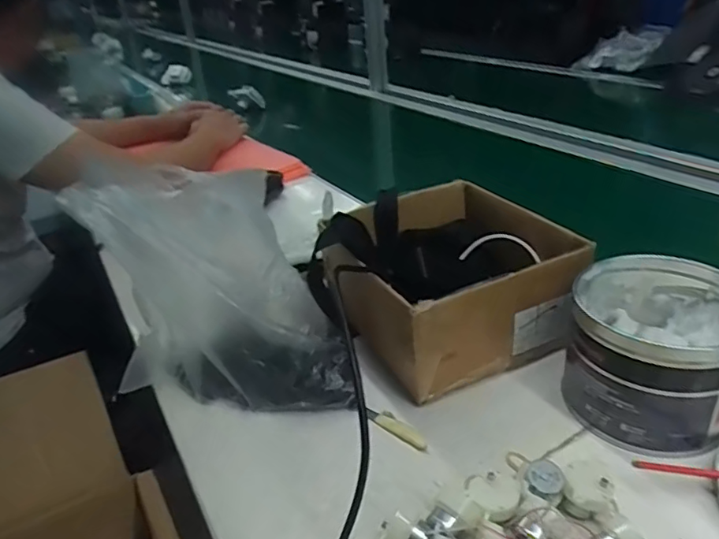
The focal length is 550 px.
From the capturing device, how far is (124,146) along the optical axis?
3.665 ft

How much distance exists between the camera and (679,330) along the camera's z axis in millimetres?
464

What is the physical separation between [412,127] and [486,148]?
11.17 inches

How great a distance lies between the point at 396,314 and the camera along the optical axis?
457 millimetres

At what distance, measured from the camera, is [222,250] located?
49.5 cm

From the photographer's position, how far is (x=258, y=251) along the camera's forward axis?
1.552 ft

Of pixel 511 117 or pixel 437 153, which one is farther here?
pixel 437 153

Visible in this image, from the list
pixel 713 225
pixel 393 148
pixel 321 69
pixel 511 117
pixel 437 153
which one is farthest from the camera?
pixel 321 69

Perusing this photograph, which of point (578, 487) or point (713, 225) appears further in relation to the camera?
point (713, 225)

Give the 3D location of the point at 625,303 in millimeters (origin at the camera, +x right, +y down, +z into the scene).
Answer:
(239, 31, 496)

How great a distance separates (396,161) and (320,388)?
123.3 cm

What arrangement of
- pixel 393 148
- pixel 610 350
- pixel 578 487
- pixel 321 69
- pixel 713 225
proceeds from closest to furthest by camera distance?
pixel 578 487 < pixel 610 350 < pixel 713 225 < pixel 393 148 < pixel 321 69

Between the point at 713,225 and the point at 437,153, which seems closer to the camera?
the point at 713,225

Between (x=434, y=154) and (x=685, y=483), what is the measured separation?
111.2 cm

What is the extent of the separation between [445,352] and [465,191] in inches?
9.52

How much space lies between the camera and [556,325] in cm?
50.2

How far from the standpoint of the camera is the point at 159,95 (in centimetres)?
193.2

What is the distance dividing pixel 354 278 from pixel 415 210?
0.444ft

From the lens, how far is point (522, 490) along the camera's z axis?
0.371 metres

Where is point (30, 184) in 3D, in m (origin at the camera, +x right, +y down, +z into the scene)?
(-0.517, -0.134, 0.867)

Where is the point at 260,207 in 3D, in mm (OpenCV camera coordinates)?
(-91, -57, 509)

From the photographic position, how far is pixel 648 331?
48.3 cm

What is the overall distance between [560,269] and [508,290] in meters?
0.053
